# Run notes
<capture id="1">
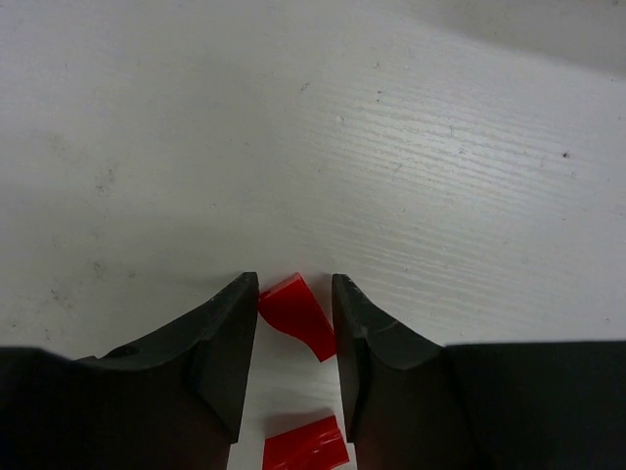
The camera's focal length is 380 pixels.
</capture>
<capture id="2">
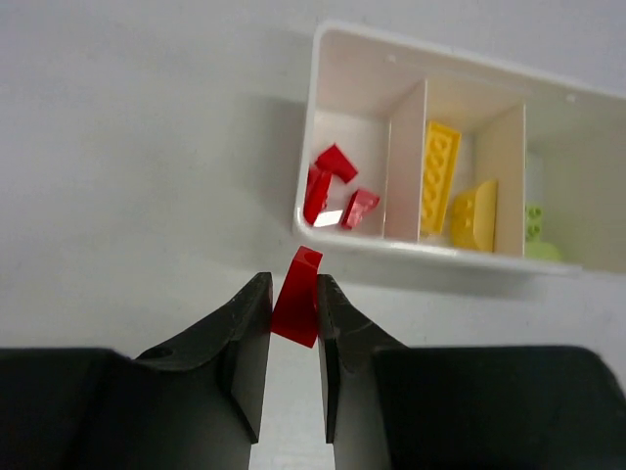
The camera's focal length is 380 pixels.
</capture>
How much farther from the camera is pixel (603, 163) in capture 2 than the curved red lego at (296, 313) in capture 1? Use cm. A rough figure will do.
16 centimeters.
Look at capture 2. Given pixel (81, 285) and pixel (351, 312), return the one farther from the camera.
Pixel (81, 285).
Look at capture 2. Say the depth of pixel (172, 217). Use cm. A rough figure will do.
29 centimeters.
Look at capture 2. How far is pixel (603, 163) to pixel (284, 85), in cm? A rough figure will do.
27 centimeters.
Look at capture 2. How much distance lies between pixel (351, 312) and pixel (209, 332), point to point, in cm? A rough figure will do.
4 centimeters.
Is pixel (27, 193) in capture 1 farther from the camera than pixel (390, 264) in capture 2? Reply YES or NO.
NO.
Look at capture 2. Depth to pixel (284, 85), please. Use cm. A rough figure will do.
33 centimeters.
